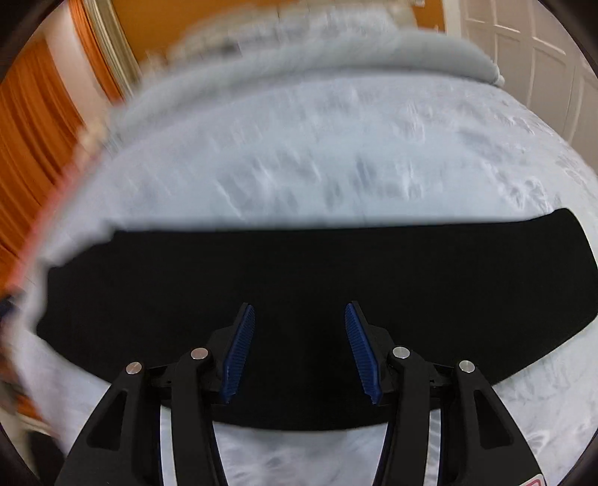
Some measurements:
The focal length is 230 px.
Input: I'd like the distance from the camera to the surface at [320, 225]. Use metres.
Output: 0.211 m
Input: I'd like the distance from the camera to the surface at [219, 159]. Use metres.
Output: 0.328 m
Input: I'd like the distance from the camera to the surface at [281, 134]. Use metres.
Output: 0.331 m
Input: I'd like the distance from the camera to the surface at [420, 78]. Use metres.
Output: 0.437 m
